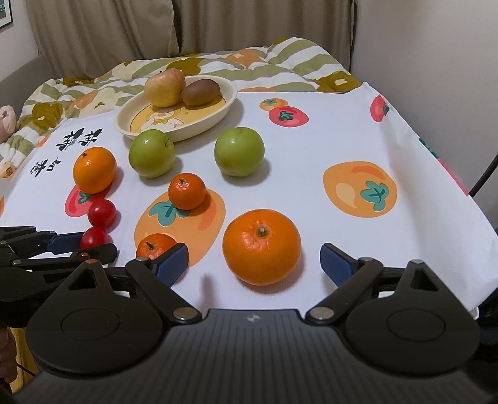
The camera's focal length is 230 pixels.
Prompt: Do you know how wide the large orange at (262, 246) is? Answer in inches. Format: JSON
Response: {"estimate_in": 1.8}

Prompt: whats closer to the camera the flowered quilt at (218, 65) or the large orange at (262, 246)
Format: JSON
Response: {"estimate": "large orange"}

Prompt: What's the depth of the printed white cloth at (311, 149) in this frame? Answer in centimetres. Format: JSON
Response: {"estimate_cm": 28.0}

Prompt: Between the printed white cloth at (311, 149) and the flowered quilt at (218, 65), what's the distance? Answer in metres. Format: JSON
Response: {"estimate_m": 0.751}

